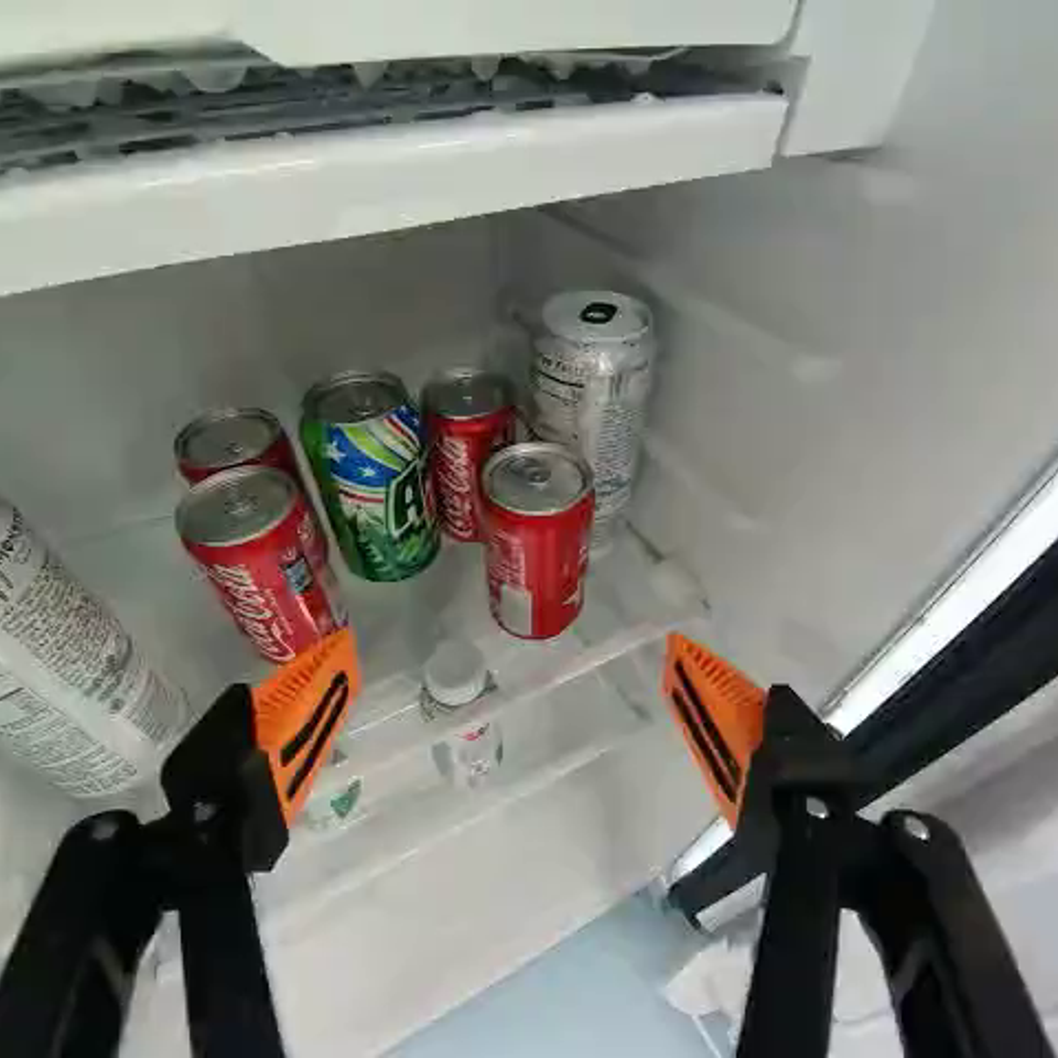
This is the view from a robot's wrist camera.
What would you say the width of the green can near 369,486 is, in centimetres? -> about 5.6 centimetres
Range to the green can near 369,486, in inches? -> about 10.8 inches
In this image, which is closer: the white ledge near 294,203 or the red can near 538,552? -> the white ledge
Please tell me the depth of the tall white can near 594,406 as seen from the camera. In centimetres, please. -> about 26.2 centimetres
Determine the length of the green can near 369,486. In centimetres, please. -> about 12.0 centimetres
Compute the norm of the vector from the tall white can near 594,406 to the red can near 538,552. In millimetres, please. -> about 78 millimetres
